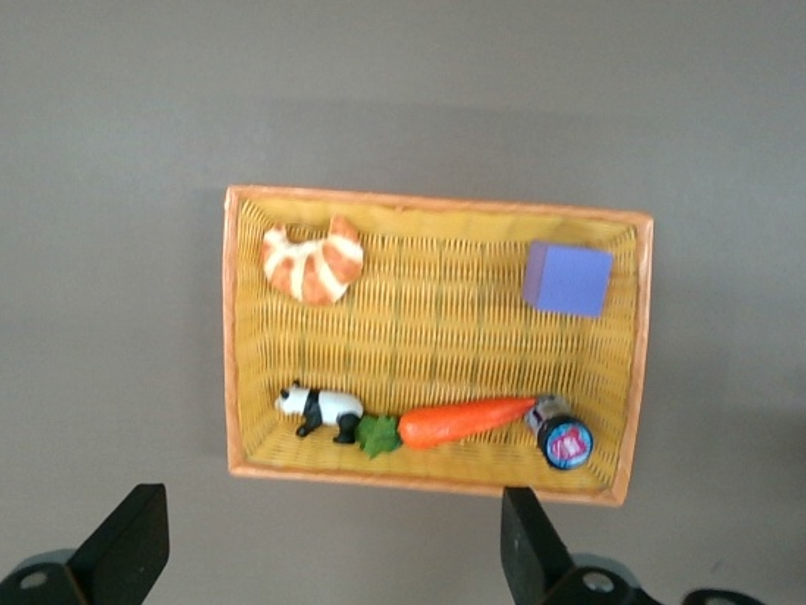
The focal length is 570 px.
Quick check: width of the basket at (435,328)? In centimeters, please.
28.0 centimeters.

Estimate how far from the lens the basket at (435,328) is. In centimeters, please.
59.9 centimeters.

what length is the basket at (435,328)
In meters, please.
0.401 meters.

